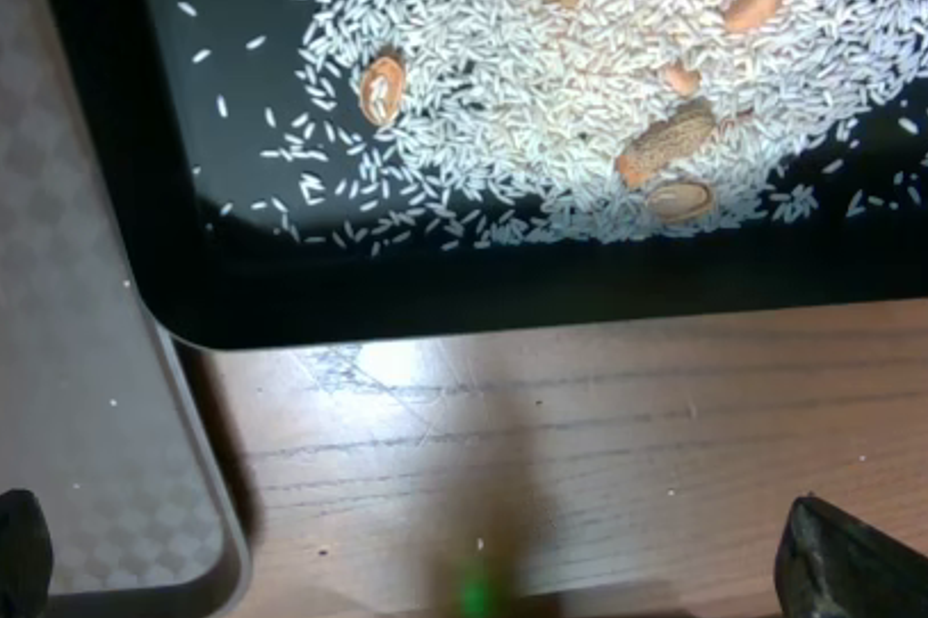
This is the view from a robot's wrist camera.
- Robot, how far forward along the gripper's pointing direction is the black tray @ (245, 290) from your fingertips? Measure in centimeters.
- approx. 15.8 cm
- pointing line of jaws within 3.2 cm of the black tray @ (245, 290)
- no
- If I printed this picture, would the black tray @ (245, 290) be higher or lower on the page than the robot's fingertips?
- higher
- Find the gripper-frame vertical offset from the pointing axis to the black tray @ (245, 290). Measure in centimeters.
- 3.5 cm down
